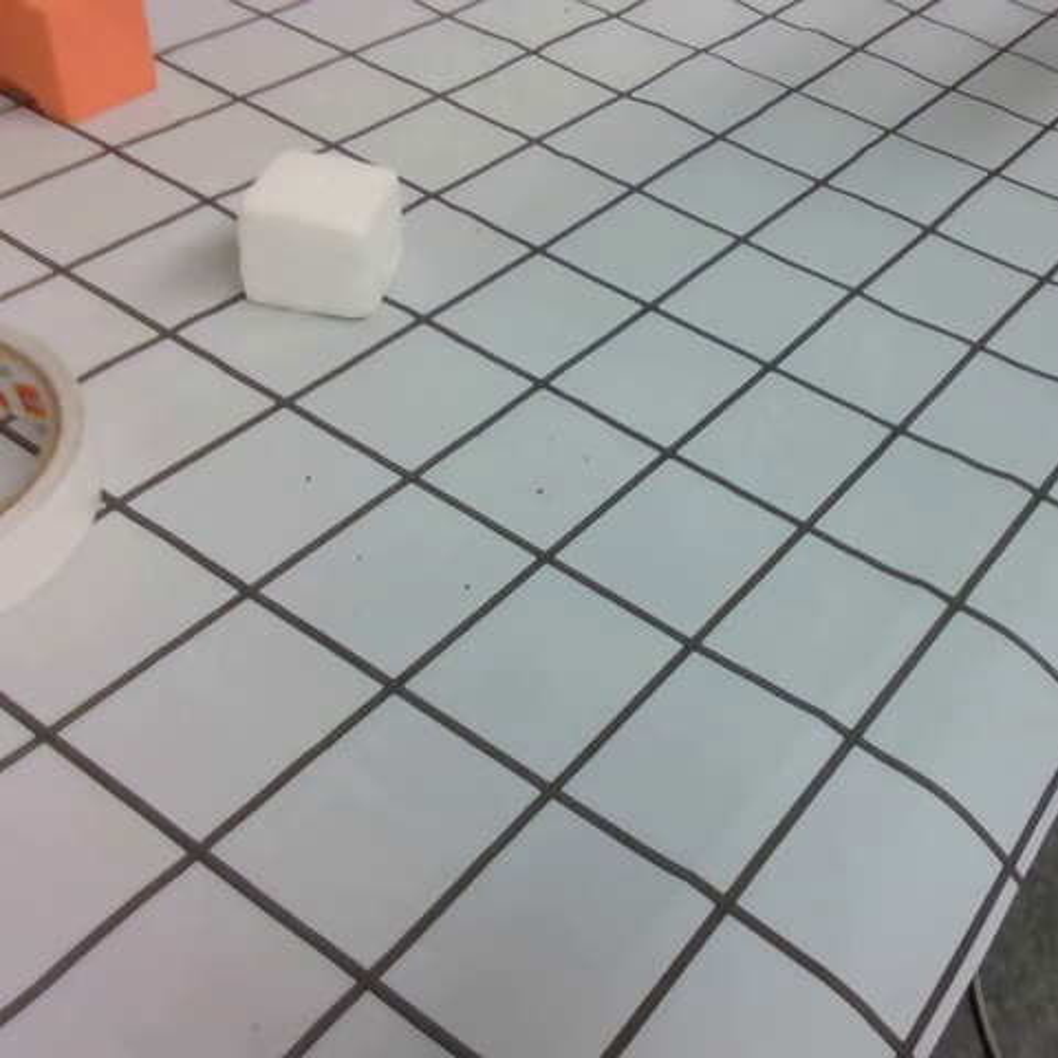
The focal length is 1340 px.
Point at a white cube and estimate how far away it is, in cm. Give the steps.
Pixel: (320, 232)
Edges: (236, 219), (402, 246)
Apparent span = sqrt((402 - 236)^2 + (246 - 219)^2) = 168 px
Real span: about 4.5 cm
Depth = focal length * real span / apparent span = 1340 * 4.5 / 168 = 35.9 cm
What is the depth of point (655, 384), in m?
0.36
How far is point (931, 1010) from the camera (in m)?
0.24
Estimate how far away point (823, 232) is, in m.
0.43
